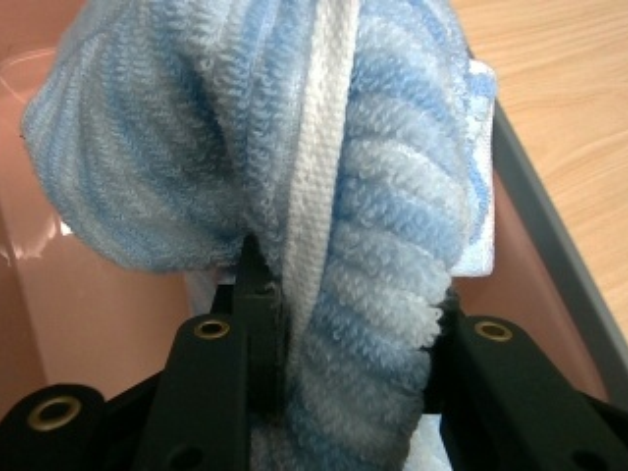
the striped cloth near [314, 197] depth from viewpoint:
7.5 centimeters
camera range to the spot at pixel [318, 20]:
7.4 centimeters
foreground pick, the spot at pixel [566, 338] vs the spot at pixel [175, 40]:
The spot at pixel [175, 40]
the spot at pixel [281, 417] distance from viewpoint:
8.0 centimeters
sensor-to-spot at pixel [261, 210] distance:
8.0 centimeters
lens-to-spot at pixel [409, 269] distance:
7.3 centimeters
